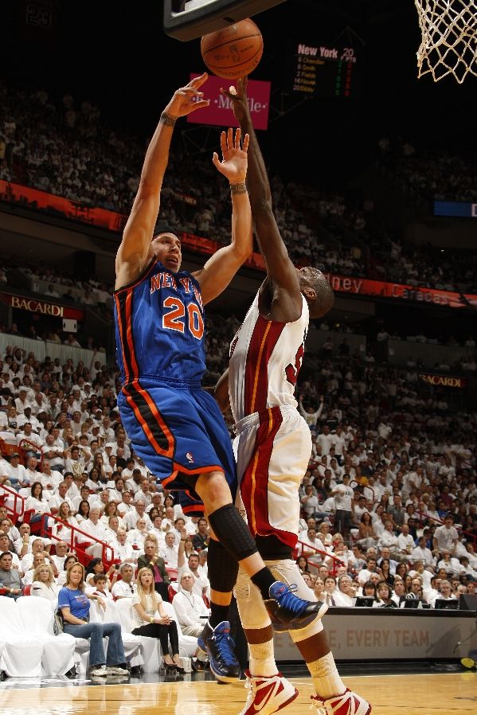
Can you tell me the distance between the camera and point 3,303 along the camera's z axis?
2116 cm

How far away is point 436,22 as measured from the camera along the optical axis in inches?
255

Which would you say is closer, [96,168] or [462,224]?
[96,168]

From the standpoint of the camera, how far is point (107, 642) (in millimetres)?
9609

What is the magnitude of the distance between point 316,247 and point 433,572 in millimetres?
15942

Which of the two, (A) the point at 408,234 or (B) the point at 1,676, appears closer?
(B) the point at 1,676

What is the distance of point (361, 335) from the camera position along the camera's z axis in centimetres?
3064

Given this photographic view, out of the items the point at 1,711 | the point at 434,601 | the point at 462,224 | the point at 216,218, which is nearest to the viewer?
the point at 1,711

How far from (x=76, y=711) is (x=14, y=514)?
6959 millimetres

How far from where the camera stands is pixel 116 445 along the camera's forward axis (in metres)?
15.8

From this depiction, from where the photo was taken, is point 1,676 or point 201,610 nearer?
point 1,676

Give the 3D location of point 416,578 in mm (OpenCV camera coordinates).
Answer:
(2893, 3584, 13859)

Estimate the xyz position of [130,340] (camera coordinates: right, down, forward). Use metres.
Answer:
(-0.53, -0.08, 4.23)

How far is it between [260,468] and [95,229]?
66.0 feet

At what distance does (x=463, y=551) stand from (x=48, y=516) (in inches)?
381

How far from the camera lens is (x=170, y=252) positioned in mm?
4500

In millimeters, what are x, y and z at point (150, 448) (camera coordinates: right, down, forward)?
(-416, 433, 4055)

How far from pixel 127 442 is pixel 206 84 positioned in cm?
1201

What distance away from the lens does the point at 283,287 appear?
441cm

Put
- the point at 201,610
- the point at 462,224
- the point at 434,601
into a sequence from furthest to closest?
the point at 462,224, the point at 434,601, the point at 201,610

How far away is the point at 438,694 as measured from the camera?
7426 mm

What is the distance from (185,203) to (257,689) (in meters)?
23.9

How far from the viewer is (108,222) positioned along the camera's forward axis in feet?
77.7
